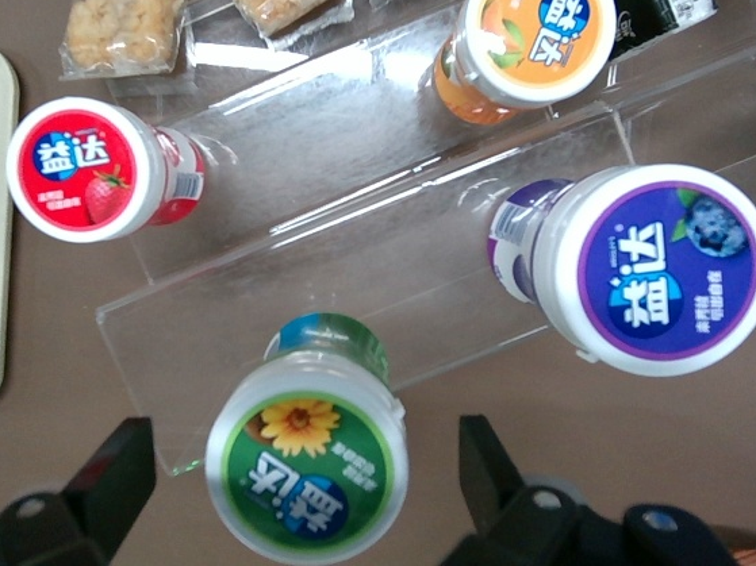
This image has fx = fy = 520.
To slide the green gum horizontally in the image until it touches the blue-lidded bottle at column 656, row 269, which way does the green gum move, left or right? right
In a y-up frame laid over the photo, is the y component of the offset vector from the green gum toward the blue-lidded bottle at column 656, row 269 positive or negative? positive
In a left-to-right mirrored copy of this picture, which half holds the blue-lidded bottle at column 656, row 269: left or right? left
